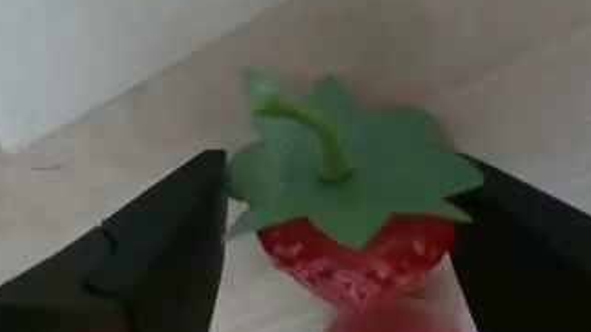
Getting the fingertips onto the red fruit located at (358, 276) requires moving 0.2 cm to the right, 0.5 cm down and 2.0 cm back.
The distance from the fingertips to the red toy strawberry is 1.9 cm.
